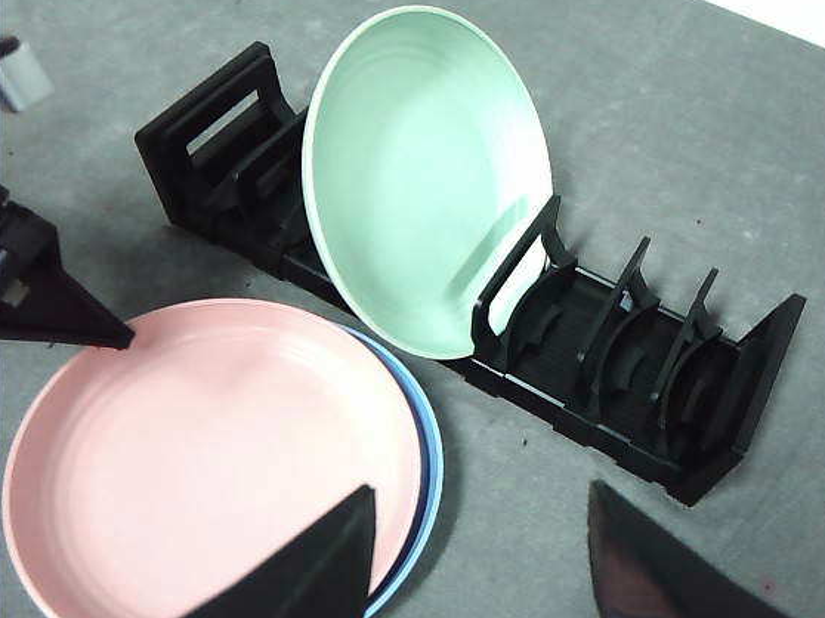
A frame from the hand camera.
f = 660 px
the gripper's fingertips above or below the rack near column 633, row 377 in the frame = Below.
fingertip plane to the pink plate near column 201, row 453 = 23.1 cm.
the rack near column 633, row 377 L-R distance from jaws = Right: 9.9 cm.
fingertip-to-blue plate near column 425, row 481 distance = 26.0 cm.
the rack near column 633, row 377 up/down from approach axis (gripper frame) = Down: 10.4 cm.
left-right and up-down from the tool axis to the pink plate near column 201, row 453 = Left: 16.0 cm; down: 12.4 cm.
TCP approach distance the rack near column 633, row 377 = 29.1 cm.
